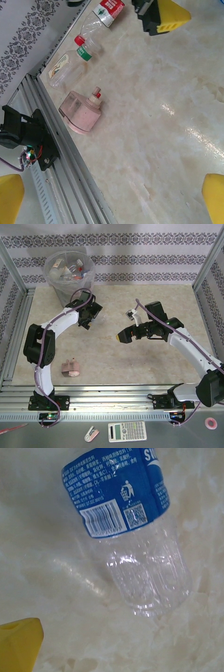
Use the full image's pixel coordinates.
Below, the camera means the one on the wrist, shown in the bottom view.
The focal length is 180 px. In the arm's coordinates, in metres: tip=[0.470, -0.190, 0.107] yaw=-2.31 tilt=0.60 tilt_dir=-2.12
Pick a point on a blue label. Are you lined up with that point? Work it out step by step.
Blue label: pixel (112, 490)
Where the gripper would land if lowered vertically: (77, 571)
Offset right in the image: about 0.005 m
Offset up in the image: about 0.067 m
Image right, in the arm's axes = (cos(yaw), sin(yaw)) = (cos(-2.31), sin(-2.31)) = (-0.674, -0.739)
Image up, in the arm's axes = (-sin(yaw), cos(yaw)) = (0.739, -0.674)
Move = offset right * image right + offset up * image up = 0.005 * (-0.674, -0.739) + 0.067 * (0.739, -0.674) = (0.046, -0.049) m
Target = tip + move = (0.470, -0.190) + (0.046, -0.049) = (0.516, -0.239) m
Length of the move = sqrt(0.046^2 + (-0.049)^2) = 0.067 m
Lined up (within 0.02 m)? 0.067 >= 0.02, so no
